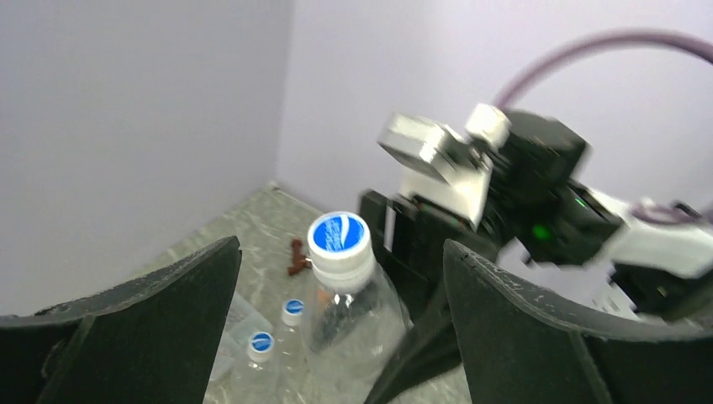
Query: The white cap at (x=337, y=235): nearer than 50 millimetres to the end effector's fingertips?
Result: Yes.
